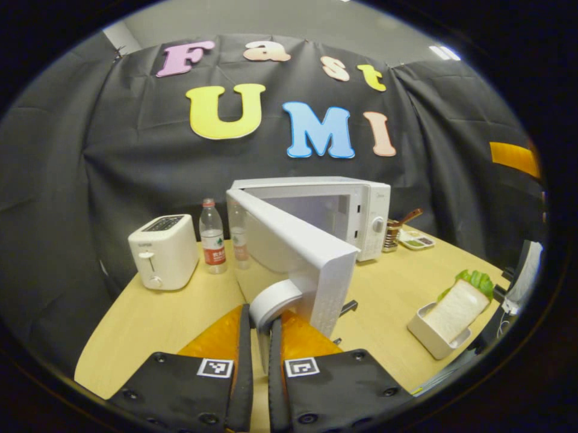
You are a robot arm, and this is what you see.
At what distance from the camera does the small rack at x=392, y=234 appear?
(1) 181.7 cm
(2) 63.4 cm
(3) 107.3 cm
2
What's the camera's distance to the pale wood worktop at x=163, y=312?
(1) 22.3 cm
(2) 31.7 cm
2
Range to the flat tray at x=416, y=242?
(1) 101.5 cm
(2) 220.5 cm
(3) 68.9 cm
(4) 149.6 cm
3
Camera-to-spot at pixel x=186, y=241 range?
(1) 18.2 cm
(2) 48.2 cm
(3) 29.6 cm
2
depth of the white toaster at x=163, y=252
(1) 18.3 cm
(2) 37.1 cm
2
